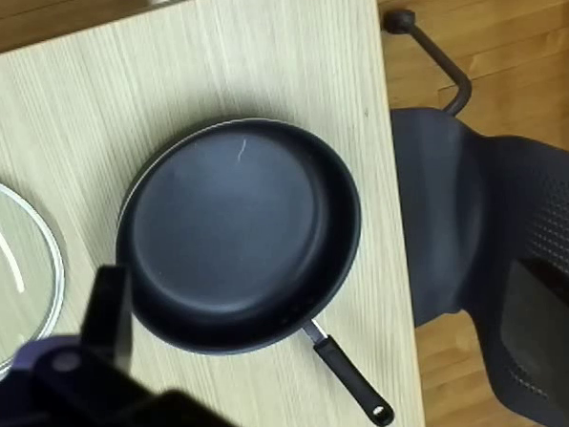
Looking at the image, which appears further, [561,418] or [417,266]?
[417,266]

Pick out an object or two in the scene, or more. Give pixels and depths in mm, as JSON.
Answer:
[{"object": "black frying pan", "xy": [229, 224], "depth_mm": 805}, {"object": "dark grey chair", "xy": [536, 199], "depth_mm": 1099}]

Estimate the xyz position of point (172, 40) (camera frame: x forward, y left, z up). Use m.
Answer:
(0.703, 0.114, 0.175)

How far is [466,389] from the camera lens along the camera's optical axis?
223.2cm

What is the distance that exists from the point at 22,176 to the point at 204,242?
220 mm

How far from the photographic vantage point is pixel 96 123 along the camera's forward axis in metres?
0.702

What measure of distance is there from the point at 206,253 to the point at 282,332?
13.0 centimetres

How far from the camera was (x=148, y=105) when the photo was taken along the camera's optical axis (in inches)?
28.26

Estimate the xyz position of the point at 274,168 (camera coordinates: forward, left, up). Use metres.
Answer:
(0.799, 0.013, 0.051)

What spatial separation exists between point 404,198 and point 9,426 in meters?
1.165

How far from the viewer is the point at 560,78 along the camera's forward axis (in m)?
1.920

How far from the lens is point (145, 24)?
68.6 centimetres

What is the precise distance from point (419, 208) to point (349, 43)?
0.537 metres

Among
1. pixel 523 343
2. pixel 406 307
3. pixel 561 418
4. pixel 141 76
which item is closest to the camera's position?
pixel 523 343

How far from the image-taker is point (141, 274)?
0.773 metres

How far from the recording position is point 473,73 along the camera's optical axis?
181.1 centimetres

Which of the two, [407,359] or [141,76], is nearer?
[141,76]

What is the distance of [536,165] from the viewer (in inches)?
42.65
